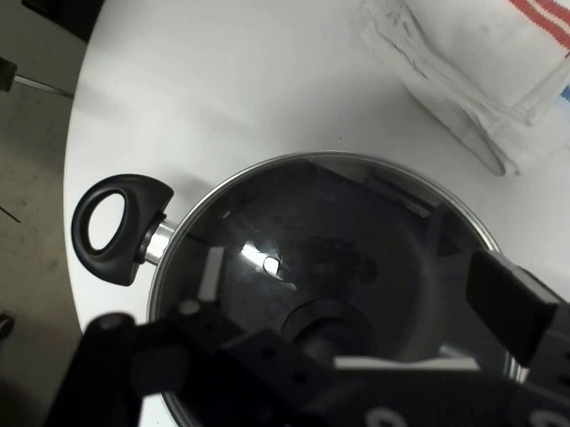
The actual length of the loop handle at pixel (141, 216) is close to 0.078 meters.
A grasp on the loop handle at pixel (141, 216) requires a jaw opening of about 0.054 meters.
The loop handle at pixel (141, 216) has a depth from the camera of 0.304 meters.
